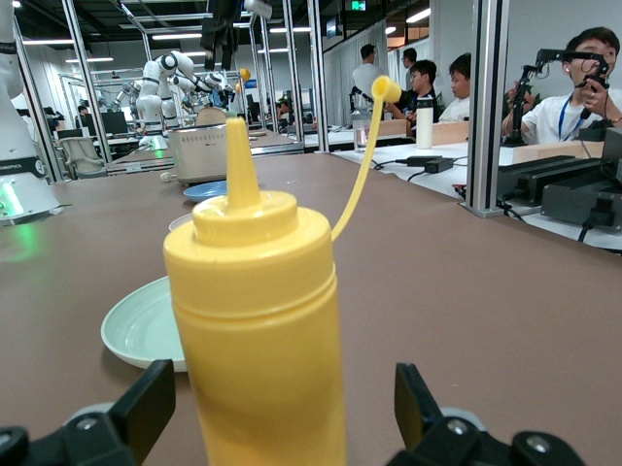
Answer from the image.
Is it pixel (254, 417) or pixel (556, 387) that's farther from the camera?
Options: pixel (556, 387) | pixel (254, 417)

pixel (556, 387)

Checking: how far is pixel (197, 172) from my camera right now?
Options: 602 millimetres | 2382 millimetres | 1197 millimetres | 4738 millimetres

1197 millimetres

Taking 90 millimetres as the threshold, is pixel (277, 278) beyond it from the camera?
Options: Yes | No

Yes

